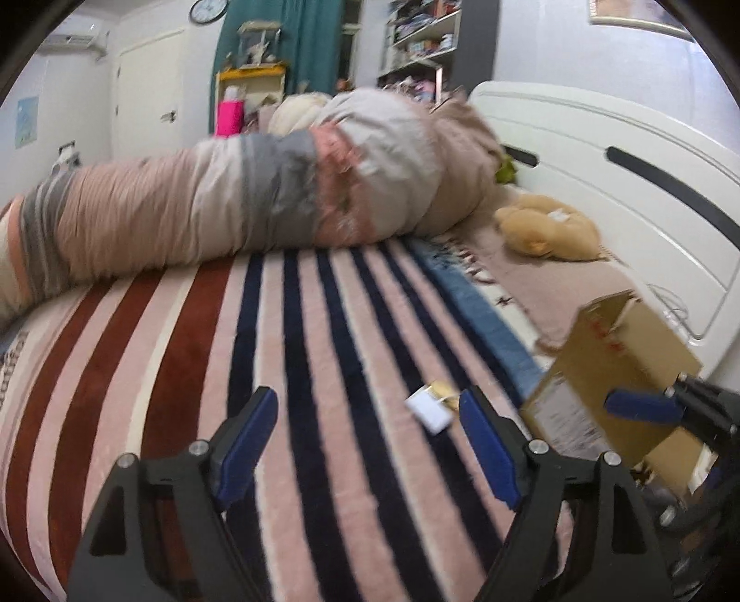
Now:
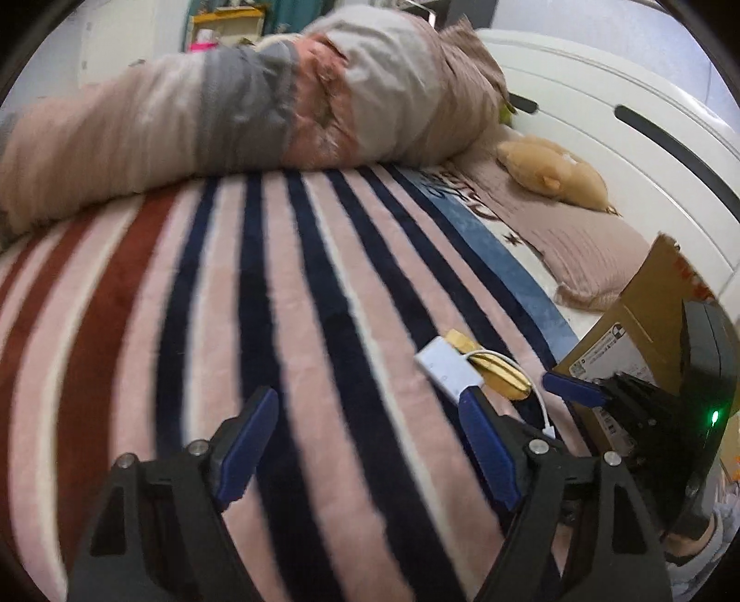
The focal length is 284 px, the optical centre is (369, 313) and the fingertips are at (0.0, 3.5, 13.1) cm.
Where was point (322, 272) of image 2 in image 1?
[344, 340]
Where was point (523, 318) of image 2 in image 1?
[499, 370]
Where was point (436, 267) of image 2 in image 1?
[432, 332]
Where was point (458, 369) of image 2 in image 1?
[436, 408]
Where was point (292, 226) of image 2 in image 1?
[322, 303]
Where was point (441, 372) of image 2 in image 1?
[424, 410]
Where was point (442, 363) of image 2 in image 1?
[425, 404]
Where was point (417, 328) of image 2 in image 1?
[411, 379]
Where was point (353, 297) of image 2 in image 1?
[366, 359]
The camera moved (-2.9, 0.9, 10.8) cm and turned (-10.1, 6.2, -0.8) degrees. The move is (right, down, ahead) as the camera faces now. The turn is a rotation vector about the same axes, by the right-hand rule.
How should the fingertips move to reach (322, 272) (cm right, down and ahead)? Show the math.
Same point in image 1: (344, 340)
Lens distortion: too large to triangulate
Depth by eye ≈ 27.2 cm
Right of the camera = (x - centre x) * depth / focal length = (322 - 369) * 27.2 / 284 = -4.5 cm
Down from the camera = (y - centre y) * depth / focal length = (272 - 313) * 27.2 / 284 = -3.9 cm
From the fingertips = (right, down, depth) - fingertips = (-4.5, -3.9, 27.2) - (0.0, 3.5, 13.1) = (-4.5, -7.4, 14.1) cm
Would the fingertips close on that exact spot? no
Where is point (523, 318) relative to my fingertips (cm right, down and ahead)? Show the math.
Same point in image 1: (499, 370)
Lens distortion: large, but it has little effect on this depth
With the camera's turn undone = (499, 370) rotated by (10.1, -6.2, 0.8) degrees = (461, 319)
Disparity in x = 461 - 523 = -62 px
Pixels from centre = 461 - 369 = 92 px
Depth = (focal length * move right - pixels from centre * move ahead) / disparity = (284 * (-2.9) - 92 * 10.8) / (-62) = (-823.6 - 993.6) / (-62) = -1817.2 / (-62) = 29.3 cm
Right of the camera ≈ 17.7 cm
Down from the camera ≈ 0.6 cm
From the fingertips = (right, down, depth) - fingertips = (17.7, 0.6, 29.3) - (0.0, 3.5, 13.1) = (17.7, -2.9, 16.2) cm
Would the fingertips close on that exact spot? no
